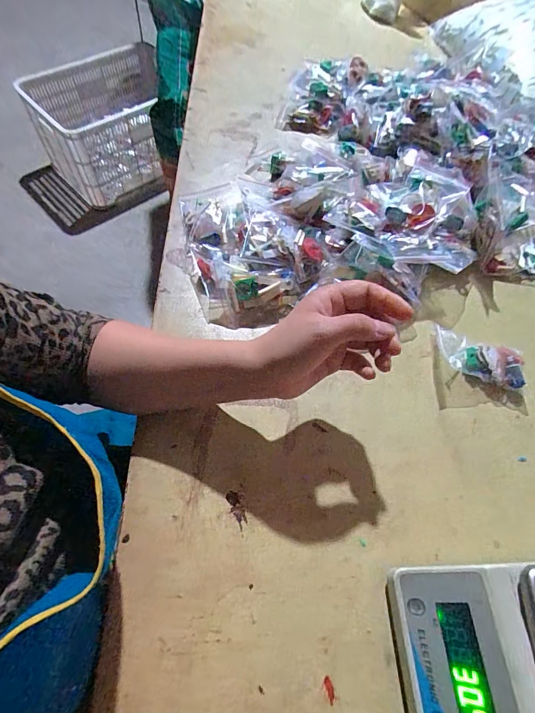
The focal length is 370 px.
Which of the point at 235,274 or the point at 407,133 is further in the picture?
the point at 407,133

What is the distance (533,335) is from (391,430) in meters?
0.243

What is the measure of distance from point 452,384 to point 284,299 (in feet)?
0.742

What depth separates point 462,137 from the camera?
561mm

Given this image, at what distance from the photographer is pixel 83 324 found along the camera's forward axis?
0.368 m

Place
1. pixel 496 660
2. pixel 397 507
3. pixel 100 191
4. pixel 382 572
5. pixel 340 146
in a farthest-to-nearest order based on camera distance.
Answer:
pixel 100 191
pixel 340 146
pixel 397 507
pixel 382 572
pixel 496 660

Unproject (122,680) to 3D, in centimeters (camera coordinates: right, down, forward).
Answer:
(-11.7, 26.1, 28.0)

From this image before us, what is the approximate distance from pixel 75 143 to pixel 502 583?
1.666m

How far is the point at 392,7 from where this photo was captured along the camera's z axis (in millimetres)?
991

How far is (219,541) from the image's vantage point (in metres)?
0.335

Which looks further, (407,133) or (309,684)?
(407,133)

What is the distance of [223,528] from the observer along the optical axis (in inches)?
13.42

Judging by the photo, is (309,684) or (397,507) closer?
(309,684)

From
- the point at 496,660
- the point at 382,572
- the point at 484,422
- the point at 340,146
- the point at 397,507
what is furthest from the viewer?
the point at 340,146

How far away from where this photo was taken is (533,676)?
0.253 m

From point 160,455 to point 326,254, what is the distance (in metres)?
0.331

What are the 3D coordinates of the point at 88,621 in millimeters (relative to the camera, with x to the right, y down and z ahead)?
(-152, 226, 297)

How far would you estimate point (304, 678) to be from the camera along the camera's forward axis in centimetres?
28.7

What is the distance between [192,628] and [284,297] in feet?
1.171

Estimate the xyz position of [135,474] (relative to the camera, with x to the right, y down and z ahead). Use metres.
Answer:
(-0.133, 0.119, 0.360)

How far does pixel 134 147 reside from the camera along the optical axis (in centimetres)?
151.9

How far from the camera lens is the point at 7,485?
0.226 m

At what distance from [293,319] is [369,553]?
231 millimetres
